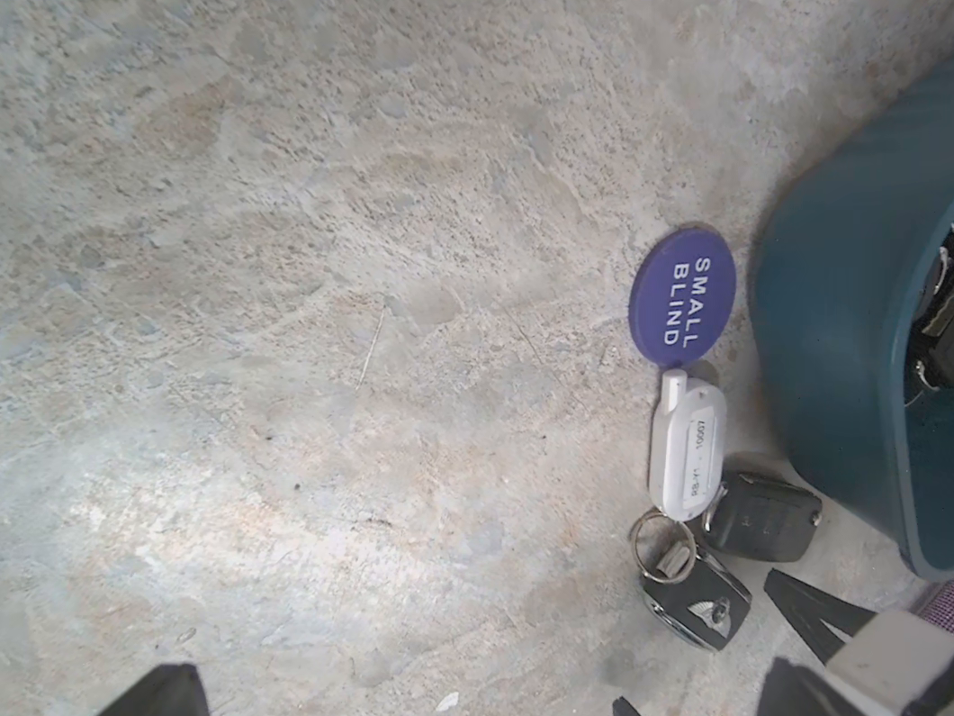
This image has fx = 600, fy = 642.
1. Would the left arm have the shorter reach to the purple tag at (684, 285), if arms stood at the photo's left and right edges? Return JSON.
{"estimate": "no"}
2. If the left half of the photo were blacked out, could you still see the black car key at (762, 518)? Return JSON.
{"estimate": "yes"}
